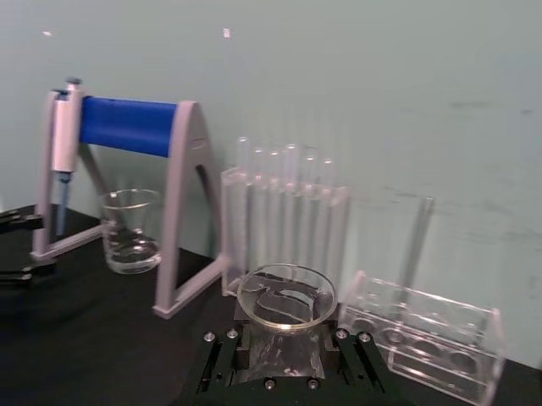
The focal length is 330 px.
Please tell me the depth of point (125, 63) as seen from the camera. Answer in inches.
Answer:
about 21.9 in
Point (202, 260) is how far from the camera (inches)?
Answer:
about 22.8 in
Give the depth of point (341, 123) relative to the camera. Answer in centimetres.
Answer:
about 40.7 cm
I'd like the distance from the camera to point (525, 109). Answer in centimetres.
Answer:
about 31.4 cm
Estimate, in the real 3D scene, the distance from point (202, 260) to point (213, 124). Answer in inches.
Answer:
about 9.2 in
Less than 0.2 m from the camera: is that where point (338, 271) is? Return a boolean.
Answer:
false
